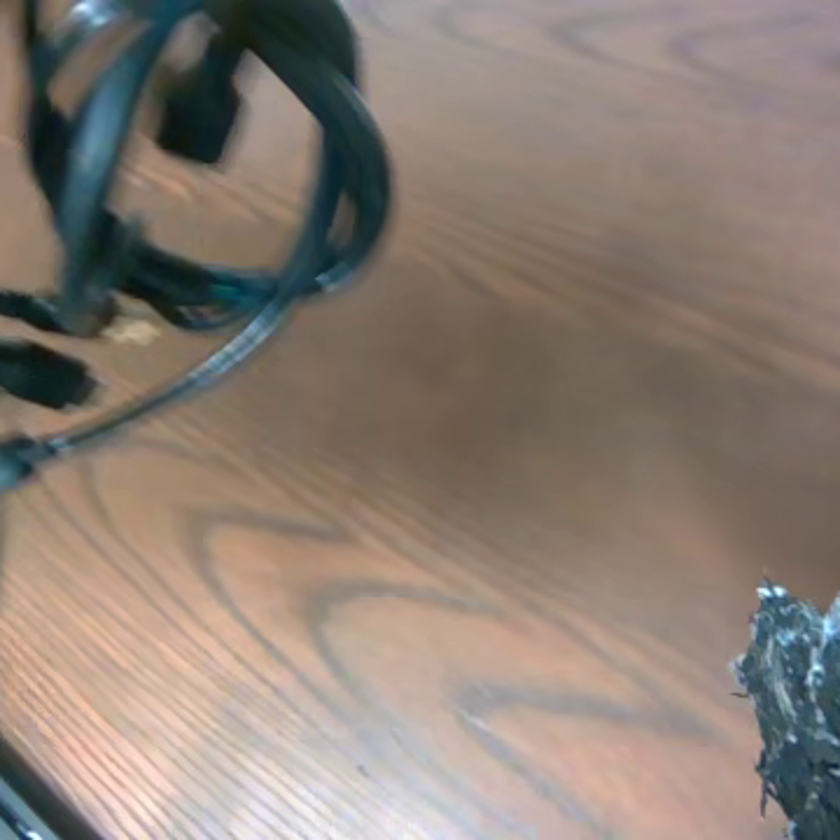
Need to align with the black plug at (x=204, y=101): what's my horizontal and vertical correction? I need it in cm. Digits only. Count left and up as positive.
(3.2, 6.5)
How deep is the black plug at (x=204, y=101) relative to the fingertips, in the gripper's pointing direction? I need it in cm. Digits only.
11.1
